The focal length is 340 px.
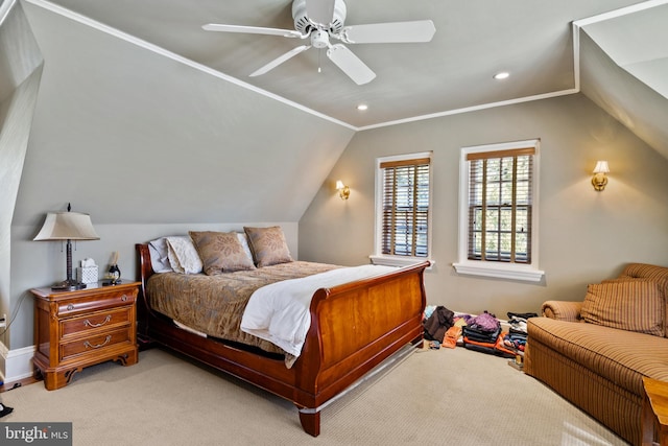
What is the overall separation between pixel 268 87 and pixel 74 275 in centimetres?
255

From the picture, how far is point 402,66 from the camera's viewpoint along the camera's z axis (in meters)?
2.94

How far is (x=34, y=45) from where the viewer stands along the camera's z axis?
219 centimetres

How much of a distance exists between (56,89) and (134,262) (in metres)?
1.84

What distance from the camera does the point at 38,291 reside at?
9.06 feet

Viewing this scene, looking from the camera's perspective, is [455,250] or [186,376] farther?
[455,250]

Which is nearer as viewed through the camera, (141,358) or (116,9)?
(116,9)

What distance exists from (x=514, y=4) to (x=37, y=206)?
3.86 meters

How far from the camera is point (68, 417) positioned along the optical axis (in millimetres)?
2270

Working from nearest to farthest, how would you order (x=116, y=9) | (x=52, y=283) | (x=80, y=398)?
(x=116, y=9) < (x=80, y=398) < (x=52, y=283)

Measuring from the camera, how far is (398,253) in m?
4.76

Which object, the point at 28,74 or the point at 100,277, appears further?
the point at 100,277

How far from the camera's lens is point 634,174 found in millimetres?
3227

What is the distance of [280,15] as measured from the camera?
2.21 metres

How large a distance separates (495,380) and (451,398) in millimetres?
539

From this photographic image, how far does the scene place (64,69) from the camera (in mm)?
2320

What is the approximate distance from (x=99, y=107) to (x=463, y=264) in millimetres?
3954

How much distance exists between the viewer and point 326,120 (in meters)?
4.42

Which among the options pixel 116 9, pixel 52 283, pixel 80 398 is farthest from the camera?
pixel 52 283

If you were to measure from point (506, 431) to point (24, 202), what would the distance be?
395 centimetres

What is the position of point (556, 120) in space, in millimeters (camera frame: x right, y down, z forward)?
(2342, -1075, 3592)

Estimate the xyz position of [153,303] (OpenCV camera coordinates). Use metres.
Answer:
(-1.81, 0.81, 3.43)

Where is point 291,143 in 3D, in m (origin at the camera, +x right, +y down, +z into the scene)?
(-0.54, -1.00, 4.33)
